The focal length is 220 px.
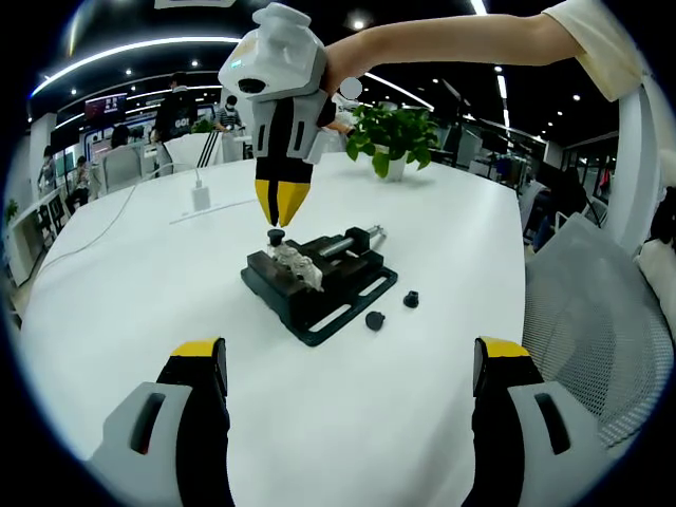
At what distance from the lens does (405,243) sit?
37.2 cm

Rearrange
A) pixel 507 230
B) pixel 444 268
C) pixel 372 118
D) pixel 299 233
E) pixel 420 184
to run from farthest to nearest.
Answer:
pixel 420 184 > pixel 372 118 > pixel 507 230 > pixel 299 233 > pixel 444 268

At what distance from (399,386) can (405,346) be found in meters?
0.04

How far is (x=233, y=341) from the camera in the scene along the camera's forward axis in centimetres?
17.1

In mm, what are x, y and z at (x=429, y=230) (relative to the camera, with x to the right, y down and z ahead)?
(167, -31, 432)

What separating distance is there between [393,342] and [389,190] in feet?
1.79

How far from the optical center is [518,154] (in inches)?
155.37

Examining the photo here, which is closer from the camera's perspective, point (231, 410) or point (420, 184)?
point (231, 410)

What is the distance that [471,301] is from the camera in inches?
9.92

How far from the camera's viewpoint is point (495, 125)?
4.21 m

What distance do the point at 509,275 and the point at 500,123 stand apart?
20.333 feet

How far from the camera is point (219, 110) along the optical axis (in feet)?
10.78

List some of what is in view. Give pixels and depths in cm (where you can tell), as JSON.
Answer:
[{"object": "potted plant", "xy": [395, 135], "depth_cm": 68.9}, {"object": "mesh chair", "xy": [593, 306]}]

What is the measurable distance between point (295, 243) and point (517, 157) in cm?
556.4

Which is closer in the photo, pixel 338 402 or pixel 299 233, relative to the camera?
pixel 338 402

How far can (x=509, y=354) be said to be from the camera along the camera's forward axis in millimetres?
73

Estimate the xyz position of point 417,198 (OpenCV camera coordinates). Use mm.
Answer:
(212, -143, 638)

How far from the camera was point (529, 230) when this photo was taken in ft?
7.22
